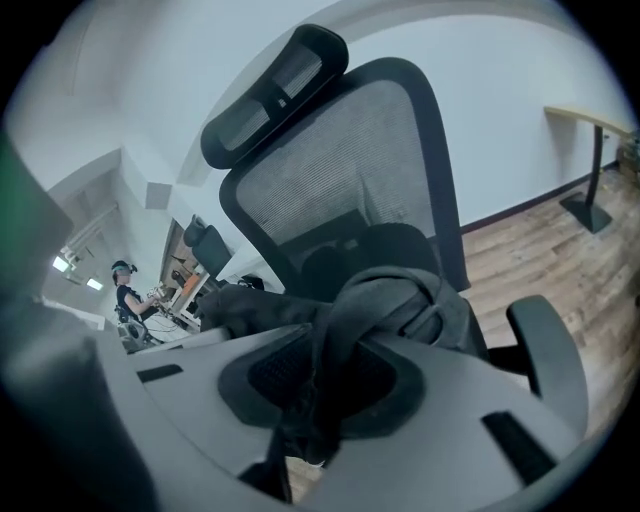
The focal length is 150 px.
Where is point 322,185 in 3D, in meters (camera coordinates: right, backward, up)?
(0.002, -0.286, 0.138)

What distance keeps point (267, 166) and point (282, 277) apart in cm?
27.9

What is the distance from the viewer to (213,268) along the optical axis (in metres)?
1.093

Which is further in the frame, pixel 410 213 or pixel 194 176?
pixel 194 176

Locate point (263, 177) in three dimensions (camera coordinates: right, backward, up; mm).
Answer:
(-132, -311, 176)

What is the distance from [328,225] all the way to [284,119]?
23.0 centimetres

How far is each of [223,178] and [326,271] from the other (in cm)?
104.1

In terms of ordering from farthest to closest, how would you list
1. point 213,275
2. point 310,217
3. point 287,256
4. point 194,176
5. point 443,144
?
point 213,275 > point 194,176 > point 287,256 > point 310,217 > point 443,144

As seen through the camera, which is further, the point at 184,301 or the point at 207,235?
the point at 184,301

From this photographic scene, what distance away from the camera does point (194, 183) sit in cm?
92.5

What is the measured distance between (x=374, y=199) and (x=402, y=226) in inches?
2.89

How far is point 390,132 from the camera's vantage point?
203mm

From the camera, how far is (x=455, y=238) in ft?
0.742

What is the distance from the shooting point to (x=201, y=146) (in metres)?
0.242

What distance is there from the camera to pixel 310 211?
323 mm

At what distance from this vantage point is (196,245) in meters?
1.035

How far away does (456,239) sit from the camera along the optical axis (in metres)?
0.226

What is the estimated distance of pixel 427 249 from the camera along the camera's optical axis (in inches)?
10.18

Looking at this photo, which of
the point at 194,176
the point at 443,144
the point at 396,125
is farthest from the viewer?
the point at 194,176

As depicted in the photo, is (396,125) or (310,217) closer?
(396,125)

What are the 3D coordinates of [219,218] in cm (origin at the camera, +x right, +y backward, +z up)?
(-70.4, -91.3, 24.7)

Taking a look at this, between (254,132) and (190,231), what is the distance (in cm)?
112.2

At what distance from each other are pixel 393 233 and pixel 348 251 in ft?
0.324
